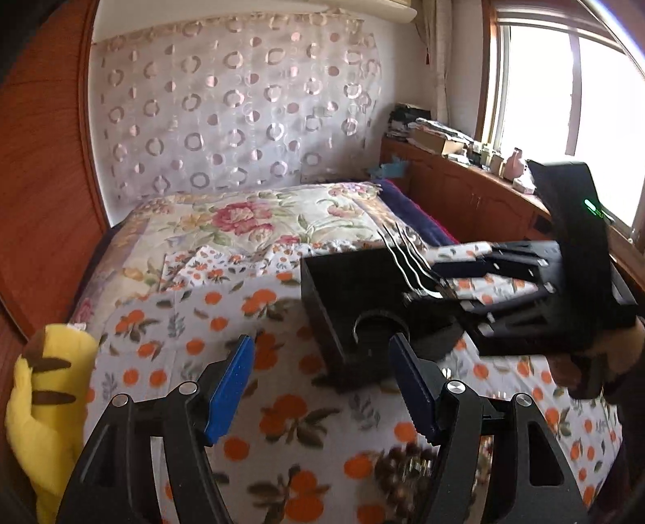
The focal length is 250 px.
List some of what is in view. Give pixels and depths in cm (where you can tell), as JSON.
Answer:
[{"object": "comb", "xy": [408, 262], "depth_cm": 27.3}, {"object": "brown bead string", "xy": [400, 466]}, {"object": "yellow plush toy", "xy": [42, 405]}, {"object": "cluttered wooden ledge", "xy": [465, 160], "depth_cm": 144.2}, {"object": "floral quilt", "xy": [258, 217], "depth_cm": 103.8}]

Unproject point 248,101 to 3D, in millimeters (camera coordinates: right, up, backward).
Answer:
(-551, 1218, -1551)

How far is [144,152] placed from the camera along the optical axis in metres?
1.44

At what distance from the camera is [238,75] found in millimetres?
1397

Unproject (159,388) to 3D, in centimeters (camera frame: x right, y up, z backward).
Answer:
(-15.2, -11.5, -17.4)

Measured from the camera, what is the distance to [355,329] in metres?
0.24

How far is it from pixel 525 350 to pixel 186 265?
0.81m

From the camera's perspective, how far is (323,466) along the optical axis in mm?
140

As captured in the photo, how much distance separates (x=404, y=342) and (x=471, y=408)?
0.156 ft

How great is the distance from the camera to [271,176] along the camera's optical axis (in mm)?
1977

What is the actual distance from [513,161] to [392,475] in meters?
1.73

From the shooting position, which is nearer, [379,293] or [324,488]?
[324,488]

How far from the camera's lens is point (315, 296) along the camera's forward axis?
0.696ft

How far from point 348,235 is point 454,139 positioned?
1226 mm

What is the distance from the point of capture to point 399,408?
0.592ft

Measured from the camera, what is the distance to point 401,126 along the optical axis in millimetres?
1876

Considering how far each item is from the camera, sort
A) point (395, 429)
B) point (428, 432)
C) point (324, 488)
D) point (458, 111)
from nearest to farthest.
point (428, 432), point (324, 488), point (395, 429), point (458, 111)

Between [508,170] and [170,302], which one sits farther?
[508,170]
